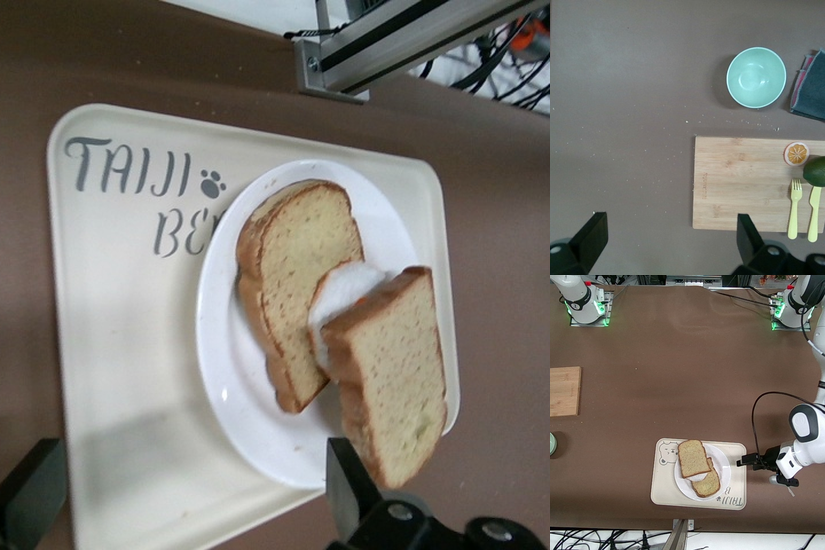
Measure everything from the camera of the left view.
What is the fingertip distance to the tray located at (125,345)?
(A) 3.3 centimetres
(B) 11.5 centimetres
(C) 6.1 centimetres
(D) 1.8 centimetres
B
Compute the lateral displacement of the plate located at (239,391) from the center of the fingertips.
Right: 1.9 centimetres.
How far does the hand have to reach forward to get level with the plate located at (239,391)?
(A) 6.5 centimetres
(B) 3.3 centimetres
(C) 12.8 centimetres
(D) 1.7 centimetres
C
